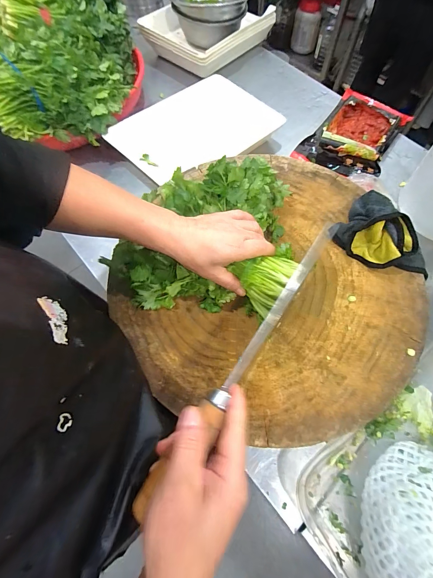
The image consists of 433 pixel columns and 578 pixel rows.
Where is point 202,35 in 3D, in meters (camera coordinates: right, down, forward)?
(-0.037, -0.689, 0.716)

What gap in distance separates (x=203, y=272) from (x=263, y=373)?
0.149 meters

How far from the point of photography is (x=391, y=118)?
24.39 inches

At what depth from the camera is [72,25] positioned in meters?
0.576

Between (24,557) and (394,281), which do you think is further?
(394,281)

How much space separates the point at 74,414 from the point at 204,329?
7.24 inches

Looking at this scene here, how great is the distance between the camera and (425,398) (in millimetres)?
405

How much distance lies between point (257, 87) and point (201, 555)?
0.915 meters

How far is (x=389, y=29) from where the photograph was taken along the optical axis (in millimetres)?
1127

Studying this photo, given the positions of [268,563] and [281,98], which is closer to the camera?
[281,98]

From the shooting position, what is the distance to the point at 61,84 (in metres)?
0.520

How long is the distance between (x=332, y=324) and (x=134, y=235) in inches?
10.98

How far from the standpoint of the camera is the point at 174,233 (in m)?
0.305

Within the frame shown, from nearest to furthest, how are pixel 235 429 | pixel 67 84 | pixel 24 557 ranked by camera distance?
pixel 24 557 → pixel 235 429 → pixel 67 84

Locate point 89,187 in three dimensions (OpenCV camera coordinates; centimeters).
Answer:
(-13.0, -10.7, 29.7)

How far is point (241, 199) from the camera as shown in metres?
0.368

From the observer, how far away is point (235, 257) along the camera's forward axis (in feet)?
1.032

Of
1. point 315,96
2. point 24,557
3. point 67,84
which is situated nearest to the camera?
point 24,557

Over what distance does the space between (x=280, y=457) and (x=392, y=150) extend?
70.9 centimetres

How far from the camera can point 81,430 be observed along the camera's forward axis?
0.220 m

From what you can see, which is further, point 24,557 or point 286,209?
point 286,209

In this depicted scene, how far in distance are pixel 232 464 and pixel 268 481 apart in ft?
0.786

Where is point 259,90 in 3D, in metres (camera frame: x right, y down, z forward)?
(0.121, -0.554, 0.727)
